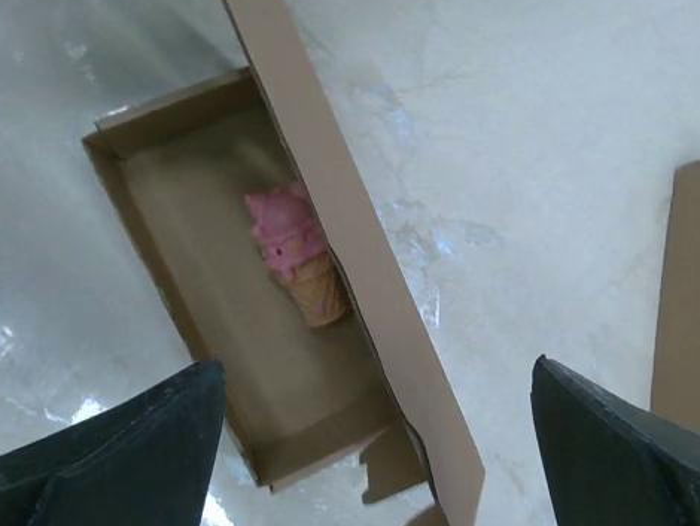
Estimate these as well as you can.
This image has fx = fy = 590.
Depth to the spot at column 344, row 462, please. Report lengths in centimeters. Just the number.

32.9

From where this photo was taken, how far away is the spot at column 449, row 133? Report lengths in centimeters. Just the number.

35.0

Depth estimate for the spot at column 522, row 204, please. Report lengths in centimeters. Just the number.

35.9

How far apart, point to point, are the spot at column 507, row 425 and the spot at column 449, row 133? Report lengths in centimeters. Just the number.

18.1

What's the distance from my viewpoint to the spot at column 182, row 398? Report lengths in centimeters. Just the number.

11.8

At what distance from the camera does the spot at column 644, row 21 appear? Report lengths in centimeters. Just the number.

38.6

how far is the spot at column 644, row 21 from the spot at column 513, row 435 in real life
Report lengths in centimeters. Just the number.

28.6

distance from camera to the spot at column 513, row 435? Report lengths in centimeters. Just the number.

35.2

